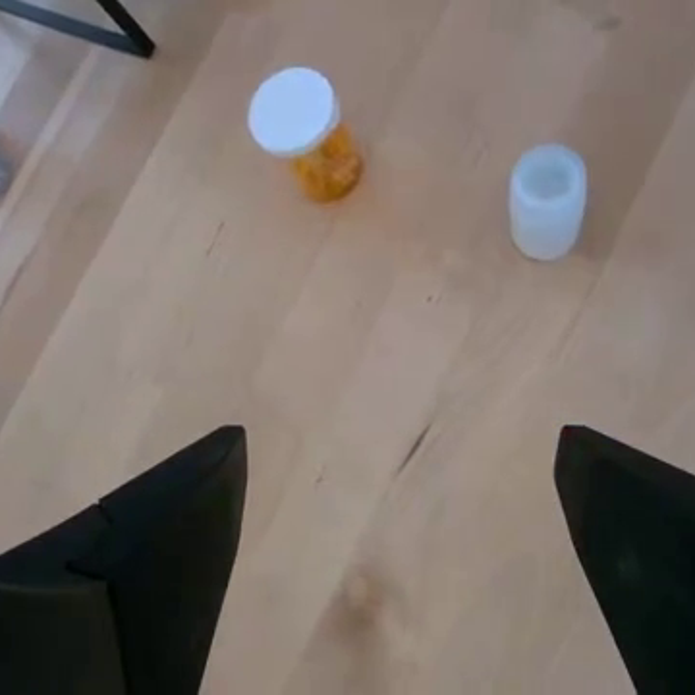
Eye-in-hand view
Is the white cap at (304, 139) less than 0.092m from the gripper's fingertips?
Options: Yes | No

No

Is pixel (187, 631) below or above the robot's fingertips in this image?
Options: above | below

below

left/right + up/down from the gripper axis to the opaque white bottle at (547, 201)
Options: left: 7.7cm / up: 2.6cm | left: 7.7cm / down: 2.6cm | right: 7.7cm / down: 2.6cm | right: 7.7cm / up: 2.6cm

right: 7.7cm / up: 2.6cm

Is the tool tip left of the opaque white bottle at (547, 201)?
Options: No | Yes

Yes

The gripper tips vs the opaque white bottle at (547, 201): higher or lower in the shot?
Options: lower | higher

lower

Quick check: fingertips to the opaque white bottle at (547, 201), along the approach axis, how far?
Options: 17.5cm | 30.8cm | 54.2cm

17.5cm

